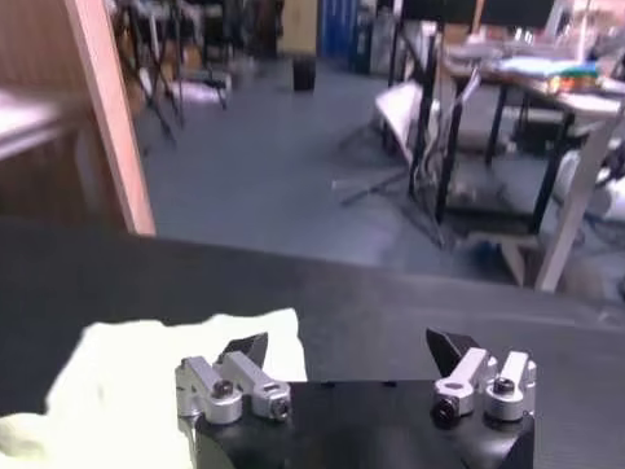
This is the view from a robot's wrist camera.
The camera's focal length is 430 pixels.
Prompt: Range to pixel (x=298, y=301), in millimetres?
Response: 373 millimetres

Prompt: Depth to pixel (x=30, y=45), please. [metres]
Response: 1.223 metres

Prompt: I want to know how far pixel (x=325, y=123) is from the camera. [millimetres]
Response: 3763 millimetres

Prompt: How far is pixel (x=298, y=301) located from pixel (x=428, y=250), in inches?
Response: 65.7 inches

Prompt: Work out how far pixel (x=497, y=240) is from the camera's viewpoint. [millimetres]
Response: 1988 millimetres

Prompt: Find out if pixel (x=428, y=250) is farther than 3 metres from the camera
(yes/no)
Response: no

